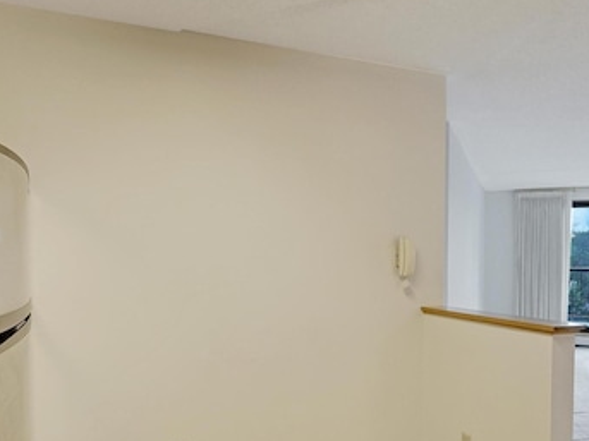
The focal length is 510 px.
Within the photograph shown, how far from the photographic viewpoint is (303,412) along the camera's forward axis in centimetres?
261

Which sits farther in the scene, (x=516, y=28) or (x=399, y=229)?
(x=399, y=229)

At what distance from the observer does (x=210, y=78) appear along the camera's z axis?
2.57 m

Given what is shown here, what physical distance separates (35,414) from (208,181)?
1.29 meters

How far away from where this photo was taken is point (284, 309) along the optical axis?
2.63m

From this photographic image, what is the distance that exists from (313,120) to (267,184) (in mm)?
433

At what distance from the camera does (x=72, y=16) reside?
7.80ft

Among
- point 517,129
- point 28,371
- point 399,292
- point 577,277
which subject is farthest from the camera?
point 577,277

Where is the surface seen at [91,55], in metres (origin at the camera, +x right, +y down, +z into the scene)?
(-0.91, -0.74, 2.40)

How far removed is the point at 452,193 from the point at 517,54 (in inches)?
94.0

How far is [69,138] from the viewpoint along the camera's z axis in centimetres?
234

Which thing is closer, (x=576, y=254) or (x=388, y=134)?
(x=388, y=134)

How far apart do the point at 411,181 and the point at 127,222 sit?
61.2 inches

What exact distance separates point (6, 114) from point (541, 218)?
6585mm

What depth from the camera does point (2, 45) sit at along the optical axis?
2274mm

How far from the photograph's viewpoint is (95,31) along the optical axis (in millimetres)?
2409

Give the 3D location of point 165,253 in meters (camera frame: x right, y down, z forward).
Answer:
(-0.60, 0.16, 2.44)

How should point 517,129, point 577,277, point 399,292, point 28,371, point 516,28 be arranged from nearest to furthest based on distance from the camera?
point 28,371
point 516,28
point 399,292
point 517,129
point 577,277

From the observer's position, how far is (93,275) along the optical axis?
7.65 ft

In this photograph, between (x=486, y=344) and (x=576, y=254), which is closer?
(x=486, y=344)

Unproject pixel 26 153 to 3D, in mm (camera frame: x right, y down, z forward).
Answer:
(-1143, -281, 2270)

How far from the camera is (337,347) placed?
271 cm

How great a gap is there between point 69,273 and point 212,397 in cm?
88
